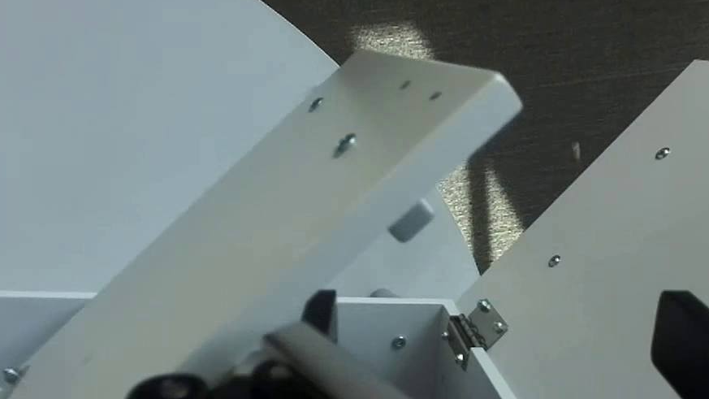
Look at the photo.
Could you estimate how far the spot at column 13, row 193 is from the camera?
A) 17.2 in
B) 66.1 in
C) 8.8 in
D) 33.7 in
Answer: A)
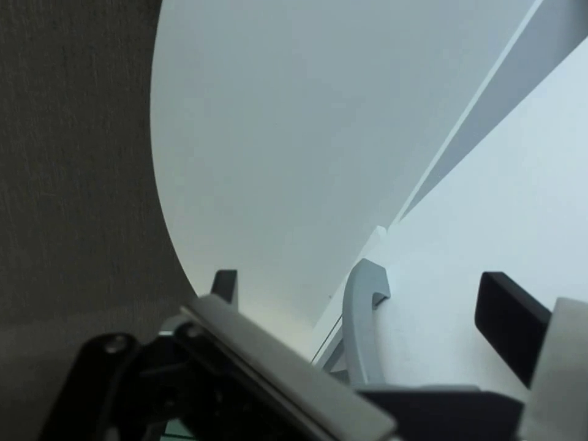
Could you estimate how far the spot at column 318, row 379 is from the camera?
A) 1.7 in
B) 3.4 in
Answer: B)
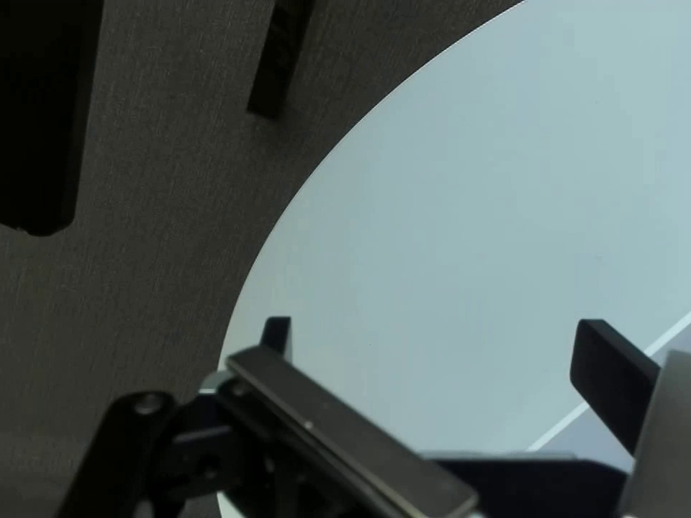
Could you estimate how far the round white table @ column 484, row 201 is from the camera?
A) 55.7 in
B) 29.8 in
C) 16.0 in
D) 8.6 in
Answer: C)
